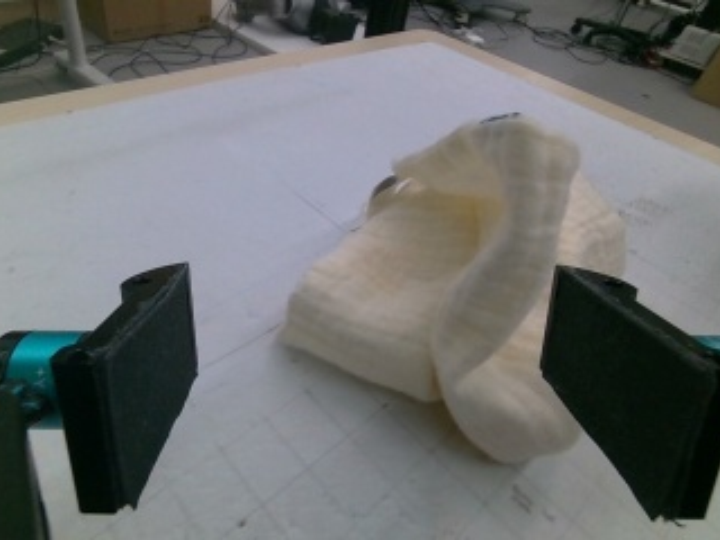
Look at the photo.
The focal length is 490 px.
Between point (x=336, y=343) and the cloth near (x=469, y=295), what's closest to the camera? the cloth near (x=469, y=295)
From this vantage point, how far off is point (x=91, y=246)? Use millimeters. 223 mm
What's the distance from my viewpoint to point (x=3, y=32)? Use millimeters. 1804 mm
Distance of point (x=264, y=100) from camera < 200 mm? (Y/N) N
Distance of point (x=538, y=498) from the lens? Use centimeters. 17.3 cm
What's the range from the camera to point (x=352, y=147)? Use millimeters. 340 mm
